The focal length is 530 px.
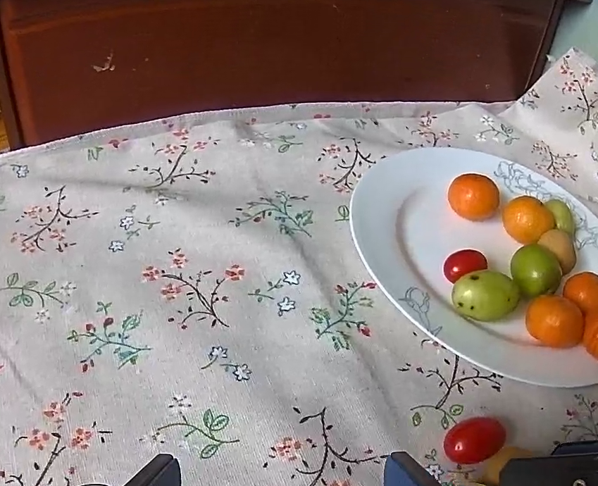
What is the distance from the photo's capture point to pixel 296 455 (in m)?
0.209

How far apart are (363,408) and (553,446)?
0.098m

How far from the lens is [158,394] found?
225 mm

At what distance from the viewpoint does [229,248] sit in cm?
29.4

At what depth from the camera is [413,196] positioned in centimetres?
34.1

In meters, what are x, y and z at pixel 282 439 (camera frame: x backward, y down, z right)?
(-0.214, 0.084, -0.007)

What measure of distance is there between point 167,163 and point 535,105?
0.328 meters

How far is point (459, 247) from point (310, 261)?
0.313 feet

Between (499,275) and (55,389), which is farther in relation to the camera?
(499,275)

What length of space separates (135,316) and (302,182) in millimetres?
148

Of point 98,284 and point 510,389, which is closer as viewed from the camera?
point 510,389

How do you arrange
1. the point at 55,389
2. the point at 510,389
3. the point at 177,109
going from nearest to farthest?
the point at 55,389 < the point at 510,389 < the point at 177,109

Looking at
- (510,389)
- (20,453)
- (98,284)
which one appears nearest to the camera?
(20,453)

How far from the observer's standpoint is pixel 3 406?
0.207 meters

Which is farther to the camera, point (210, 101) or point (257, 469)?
point (210, 101)

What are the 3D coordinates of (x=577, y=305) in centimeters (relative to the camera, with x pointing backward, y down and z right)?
(-27.2, 3.0, 16.1)

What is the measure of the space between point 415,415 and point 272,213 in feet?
0.483

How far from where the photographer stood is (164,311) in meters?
0.257

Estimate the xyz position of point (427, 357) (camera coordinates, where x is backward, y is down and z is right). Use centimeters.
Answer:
(-25.7, 5.7, 6.6)

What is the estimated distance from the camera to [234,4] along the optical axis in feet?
1.045

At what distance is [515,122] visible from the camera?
0.456 metres

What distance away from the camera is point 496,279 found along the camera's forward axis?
263 mm

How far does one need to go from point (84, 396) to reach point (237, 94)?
23.8cm
